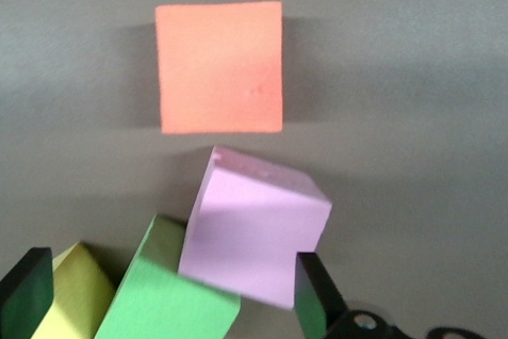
Going straight from the pink block at (259, 212) to the green block at (167, 320) covers three inches.
From the image, the width of the orange foam cube at (219, 52) is estimated at two inches.
